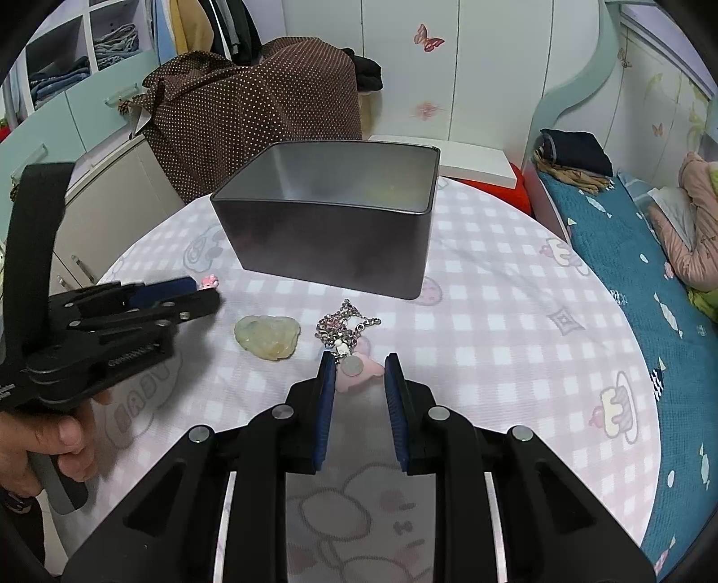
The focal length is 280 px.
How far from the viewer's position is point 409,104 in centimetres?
101.0

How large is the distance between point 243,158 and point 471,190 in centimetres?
55.1

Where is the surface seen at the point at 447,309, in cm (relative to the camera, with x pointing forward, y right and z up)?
(17.2, 5.7, -1.1)

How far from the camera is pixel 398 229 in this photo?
137 mm

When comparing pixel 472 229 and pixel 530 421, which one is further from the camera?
pixel 472 229

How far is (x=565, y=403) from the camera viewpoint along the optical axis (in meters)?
0.121

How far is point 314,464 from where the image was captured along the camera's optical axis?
0.213 feet

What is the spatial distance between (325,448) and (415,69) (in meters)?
1.288

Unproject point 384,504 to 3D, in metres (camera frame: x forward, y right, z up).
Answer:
(0.104, 0.012, -0.102)

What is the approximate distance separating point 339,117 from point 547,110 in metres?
0.900

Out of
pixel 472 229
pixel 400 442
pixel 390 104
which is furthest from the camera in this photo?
pixel 390 104

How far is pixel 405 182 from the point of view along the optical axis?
208 mm

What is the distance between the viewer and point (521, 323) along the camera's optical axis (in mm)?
160

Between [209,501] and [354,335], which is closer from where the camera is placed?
[209,501]

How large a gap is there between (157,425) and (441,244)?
9.68 inches

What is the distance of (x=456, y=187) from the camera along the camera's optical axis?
26.0 cm

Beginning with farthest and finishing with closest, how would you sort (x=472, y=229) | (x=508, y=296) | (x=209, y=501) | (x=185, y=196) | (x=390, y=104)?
(x=390, y=104), (x=185, y=196), (x=472, y=229), (x=508, y=296), (x=209, y=501)

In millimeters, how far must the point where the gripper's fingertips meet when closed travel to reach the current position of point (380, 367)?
26

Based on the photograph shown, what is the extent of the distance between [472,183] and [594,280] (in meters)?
0.863

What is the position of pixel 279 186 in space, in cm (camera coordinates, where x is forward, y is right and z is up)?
(23.5, -7.2, 9.7)

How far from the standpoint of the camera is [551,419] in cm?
11.7

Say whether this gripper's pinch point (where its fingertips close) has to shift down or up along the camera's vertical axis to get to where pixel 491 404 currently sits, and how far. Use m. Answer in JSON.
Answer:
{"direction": "down", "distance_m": 0.025}

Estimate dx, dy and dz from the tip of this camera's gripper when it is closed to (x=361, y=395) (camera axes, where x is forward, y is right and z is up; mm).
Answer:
(13, 1, -19)

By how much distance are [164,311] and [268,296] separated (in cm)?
7.9

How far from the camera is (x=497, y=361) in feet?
0.478

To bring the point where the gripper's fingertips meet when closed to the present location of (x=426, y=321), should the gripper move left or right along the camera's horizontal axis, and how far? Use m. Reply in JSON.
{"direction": "right", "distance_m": 0.041}

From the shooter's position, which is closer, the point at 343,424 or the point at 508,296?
the point at 343,424
